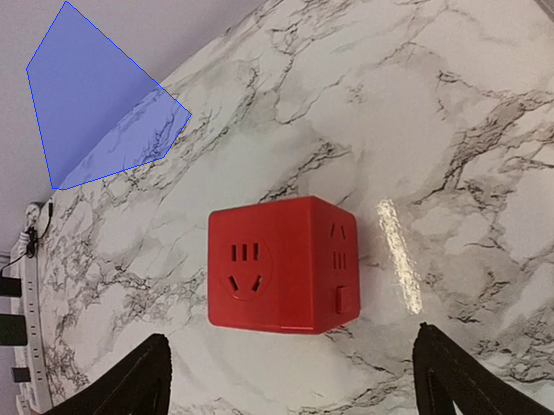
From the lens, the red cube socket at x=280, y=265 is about 13.1 centimeters away.
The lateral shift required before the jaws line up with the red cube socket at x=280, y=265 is 0.3 centimeters to the left.
